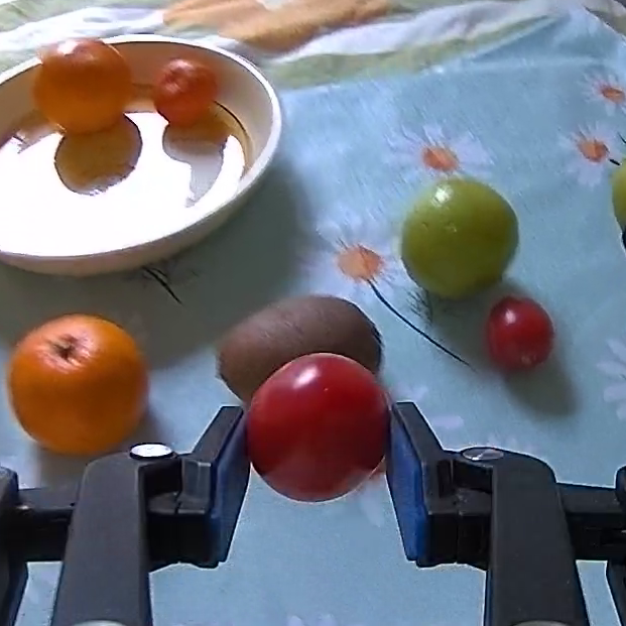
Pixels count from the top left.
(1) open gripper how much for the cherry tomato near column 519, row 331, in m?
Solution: roughly 0.030 metres
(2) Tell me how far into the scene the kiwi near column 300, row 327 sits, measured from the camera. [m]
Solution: roughly 0.298 metres
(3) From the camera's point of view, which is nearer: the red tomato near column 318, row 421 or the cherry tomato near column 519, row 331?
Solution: the red tomato
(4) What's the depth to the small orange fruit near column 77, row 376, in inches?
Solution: roughly 10.7 inches
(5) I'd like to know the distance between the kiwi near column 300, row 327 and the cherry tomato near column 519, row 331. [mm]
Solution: roughly 94 millimetres
